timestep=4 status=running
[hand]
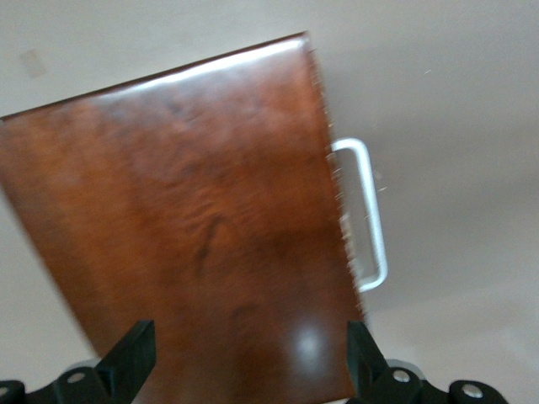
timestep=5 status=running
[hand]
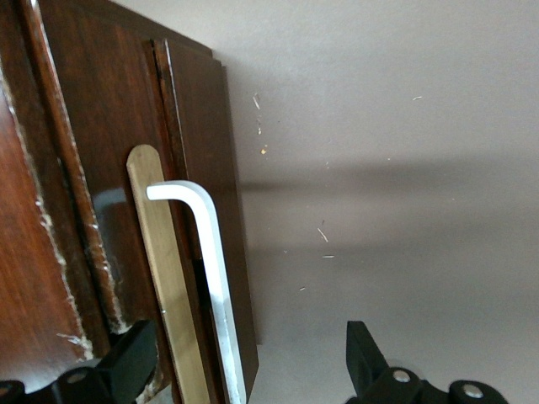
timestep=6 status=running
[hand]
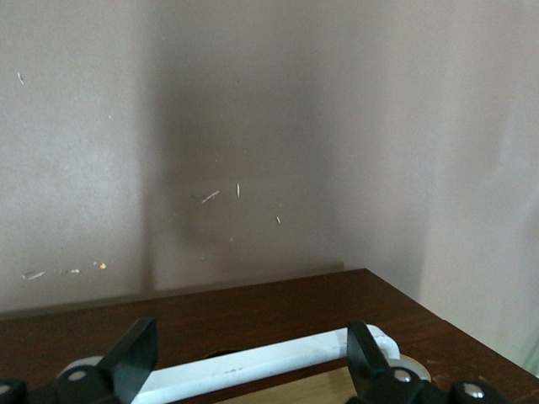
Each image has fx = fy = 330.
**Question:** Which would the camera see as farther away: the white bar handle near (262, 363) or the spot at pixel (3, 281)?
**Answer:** the spot at pixel (3, 281)

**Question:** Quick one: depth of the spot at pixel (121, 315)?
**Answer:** 242 millimetres

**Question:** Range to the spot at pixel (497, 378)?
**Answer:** 185 millimetres

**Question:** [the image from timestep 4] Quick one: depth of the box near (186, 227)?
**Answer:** 269 millimetres

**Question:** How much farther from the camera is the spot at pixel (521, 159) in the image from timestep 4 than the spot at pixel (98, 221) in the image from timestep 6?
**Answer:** 217 millimetres

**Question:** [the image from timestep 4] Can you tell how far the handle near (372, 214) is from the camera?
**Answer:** 491 millimetres

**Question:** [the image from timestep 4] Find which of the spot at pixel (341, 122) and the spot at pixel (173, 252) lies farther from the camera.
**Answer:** the spot at pixel (341, 122)

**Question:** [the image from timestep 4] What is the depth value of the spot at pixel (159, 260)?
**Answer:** 278 millimetres

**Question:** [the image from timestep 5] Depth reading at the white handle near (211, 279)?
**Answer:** 176 millimetres

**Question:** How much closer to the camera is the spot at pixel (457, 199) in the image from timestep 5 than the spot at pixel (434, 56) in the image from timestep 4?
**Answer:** 128 millimetres

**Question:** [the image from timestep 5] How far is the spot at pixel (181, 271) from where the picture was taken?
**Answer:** 199 millimetres

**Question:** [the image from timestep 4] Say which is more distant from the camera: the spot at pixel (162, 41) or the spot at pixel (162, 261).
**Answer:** the spot at pixel (162, 41)

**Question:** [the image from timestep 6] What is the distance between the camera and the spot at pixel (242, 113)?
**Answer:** 269 millimetres

